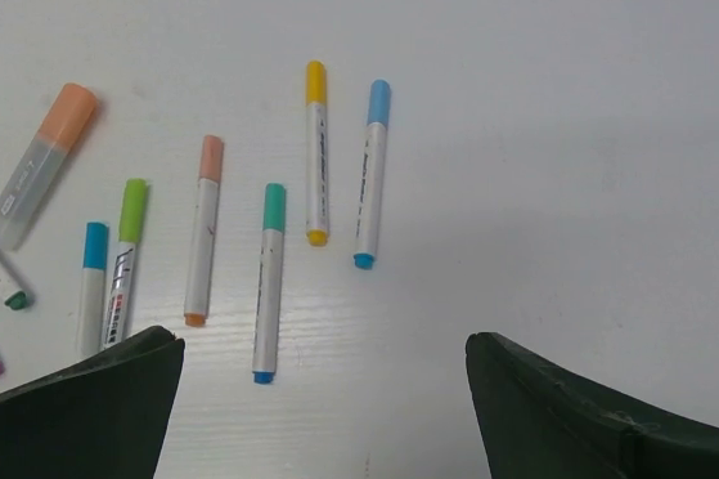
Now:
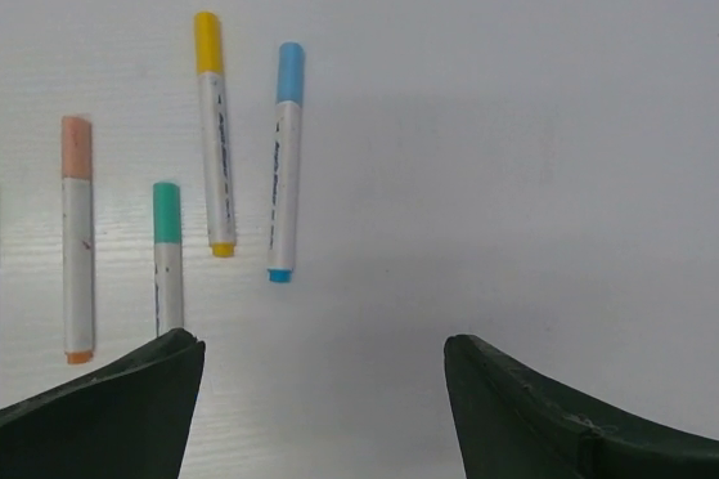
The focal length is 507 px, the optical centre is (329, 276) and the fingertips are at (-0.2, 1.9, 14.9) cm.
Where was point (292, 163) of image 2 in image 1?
[378, 170]
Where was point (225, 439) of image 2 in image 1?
[307, 407]
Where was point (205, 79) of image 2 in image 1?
[311, 107]
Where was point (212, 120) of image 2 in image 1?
[315, 137]
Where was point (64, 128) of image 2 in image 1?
[204, 143]
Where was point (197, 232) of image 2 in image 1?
[298, 223]
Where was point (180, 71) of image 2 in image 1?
[294, 105]
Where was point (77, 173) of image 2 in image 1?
[210, 176]
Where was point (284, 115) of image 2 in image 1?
[373, 133]
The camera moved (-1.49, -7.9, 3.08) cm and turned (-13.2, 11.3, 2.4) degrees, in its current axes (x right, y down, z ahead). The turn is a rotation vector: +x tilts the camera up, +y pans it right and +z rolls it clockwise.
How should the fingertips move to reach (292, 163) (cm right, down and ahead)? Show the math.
Match in image 1: (378, 170)
Lens distortion: small
Corrected for the turn = (378, 170) rotated by (13.2, -11.3, -2.4) degrees = (270, 39)
Parallax in y = 39 - 163 = -124 px
Pixels from centre = 39 - 276 = -237 px
Depth = (focal length · move down - pixels from centre · move ahead) / parallax = (507 · (-7.9) - (-237) · 3.08) / (-124) = (-4005.3 - (-729.96)) / (-124) = -3275.34 / (-124) = 26.4 cm
Right of the camera = (x - centre x) · depth / focal length = (292 - 329) · 26.4 / 507 = -1.9 cm
Down from the camera = (y - centre y) · depth / focal length = (163 - 276) · 26.4 / 507 = -5.9 cm
From the fingertips = (right, down, depth) - fingertips = (-1.9, -5.9, 26.4) - (-0.2, 1.9, 14.9) = (-1.7, -7.8, 11.5) cm
Between the fingers? no
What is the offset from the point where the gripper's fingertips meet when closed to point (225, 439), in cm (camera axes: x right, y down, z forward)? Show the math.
Match in image 1: (307, 407)
Lens distortion: small
Corrected for the turn = (307, 407) rotated by (13.2, -11.3, -2.4) degrees = (210, 292)
Parallax in y = 292 - 439 = -147 px
Pixels from centre = 292 - 276 = 16 px
Depth = (focal length · move down - pixels from centre · move ahead) / parallax = (507 · (-7.9) - 16 · 3.08) / (-147) = (-4005.3 - 49.28) / (-147) = -4054.58 / (-147) = 27.6 cm
Right of the camera = (x - centre x) · depth / focal length = (225 - 329) · 27.6 / 507 = -5.7 cm
Down from the camera = (y - centre y) · depth / focal length = (439 - 276) · 27.6 / 507 = 8.9 cm
From the fingertips = (right, down, depth) - fingertips = (-5.7, 8.9, 27.6) - (-0.2, 1.9, 14.9) = (-5.5, 7.0, 12.7) cm
Between the fingers? no
